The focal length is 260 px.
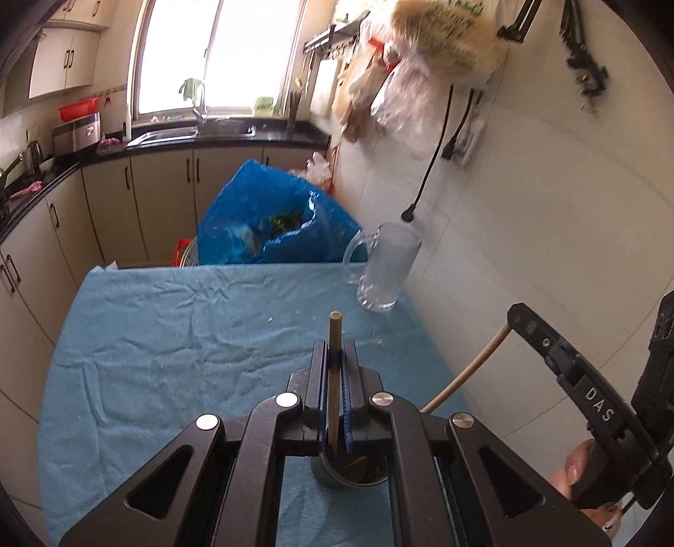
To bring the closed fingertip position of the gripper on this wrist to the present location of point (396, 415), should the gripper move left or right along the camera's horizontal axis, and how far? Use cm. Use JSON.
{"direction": "right", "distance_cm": 2.0}

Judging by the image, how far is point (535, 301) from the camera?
1.149 feet

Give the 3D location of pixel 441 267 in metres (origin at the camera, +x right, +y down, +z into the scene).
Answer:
(0.255, -0.033, 0.584)

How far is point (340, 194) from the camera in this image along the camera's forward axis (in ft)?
3.719

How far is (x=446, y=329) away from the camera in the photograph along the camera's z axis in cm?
57.2

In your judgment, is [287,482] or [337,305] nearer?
[287,482]

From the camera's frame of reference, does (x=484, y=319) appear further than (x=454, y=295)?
No

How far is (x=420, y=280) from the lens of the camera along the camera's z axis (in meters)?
0.662

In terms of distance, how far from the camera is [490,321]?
0.449 meters

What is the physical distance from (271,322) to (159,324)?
7.73 inches

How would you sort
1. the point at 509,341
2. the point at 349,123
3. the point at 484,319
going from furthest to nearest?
1. the point at 349,123
2. the point at 484,319
3. the point at 509,341

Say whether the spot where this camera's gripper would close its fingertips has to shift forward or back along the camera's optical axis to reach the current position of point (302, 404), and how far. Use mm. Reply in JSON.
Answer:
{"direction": "back", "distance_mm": 51}

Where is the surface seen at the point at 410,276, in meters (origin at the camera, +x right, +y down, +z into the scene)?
(0.210, -0.014, 0.702)

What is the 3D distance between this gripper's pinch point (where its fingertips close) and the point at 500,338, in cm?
12.4

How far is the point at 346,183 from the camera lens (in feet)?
3.517

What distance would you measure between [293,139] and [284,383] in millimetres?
1272

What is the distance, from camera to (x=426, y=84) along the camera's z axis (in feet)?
1.487

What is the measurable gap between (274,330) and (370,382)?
33.3 centimetres

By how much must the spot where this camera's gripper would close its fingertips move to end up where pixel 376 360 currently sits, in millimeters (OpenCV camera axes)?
(68, 93, 273)

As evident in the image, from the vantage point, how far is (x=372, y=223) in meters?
0.879

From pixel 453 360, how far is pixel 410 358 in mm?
202

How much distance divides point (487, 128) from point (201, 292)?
64.6 cm

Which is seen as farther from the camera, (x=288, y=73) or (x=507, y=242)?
(x=288, y=73)

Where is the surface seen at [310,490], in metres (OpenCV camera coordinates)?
(-0.029, 0.248, 0.232)

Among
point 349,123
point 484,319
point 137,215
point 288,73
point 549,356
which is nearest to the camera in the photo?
point 549,356

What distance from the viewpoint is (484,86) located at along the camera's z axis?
0.335 metres

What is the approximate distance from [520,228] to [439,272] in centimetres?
24.1
